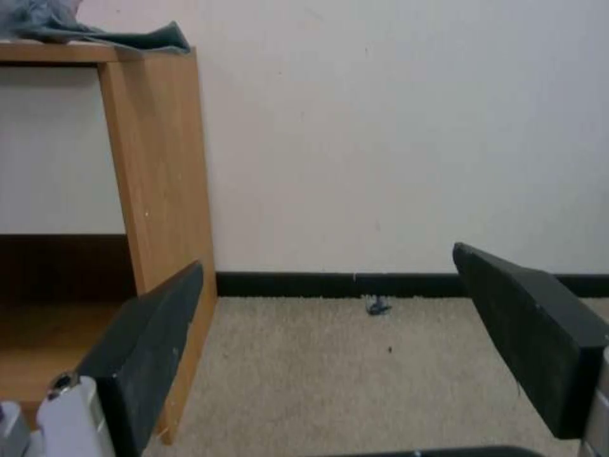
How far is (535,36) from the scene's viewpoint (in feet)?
2.184

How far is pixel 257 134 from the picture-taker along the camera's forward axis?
28.03 inches

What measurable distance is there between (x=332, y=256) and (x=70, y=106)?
60.6 cm

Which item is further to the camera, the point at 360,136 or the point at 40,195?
the point at 360,136

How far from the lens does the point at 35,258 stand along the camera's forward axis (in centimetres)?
70.5

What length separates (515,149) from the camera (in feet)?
2.451

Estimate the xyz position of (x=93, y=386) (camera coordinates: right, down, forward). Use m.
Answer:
(-0.049, 0.027, 0.071)

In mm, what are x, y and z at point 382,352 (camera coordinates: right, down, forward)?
(170, 202, 673)

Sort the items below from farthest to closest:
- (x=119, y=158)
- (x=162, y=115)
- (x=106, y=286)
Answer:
(x=106, y=286) > (x=162, y=115) > (x=119, y=158)

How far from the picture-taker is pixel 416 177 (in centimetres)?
76.1

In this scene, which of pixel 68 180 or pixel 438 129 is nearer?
pixel 68 180

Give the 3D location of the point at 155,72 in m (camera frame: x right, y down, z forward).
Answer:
(-0.223, -0.176, 0.460)

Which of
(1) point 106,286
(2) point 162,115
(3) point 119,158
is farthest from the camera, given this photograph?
(1) point 106,286

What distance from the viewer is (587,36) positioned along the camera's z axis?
670 millimetres

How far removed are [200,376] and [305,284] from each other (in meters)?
0.314

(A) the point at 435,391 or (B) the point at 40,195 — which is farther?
(A) the point at 435,391

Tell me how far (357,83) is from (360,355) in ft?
1.464

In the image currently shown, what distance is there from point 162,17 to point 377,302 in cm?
69.3

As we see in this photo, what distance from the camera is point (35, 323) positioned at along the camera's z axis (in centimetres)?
58.4

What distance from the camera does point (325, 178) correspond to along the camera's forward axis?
0.753 metres

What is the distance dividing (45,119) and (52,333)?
1.186ft

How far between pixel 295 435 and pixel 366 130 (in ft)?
1.653

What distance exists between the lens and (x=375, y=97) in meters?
0.696
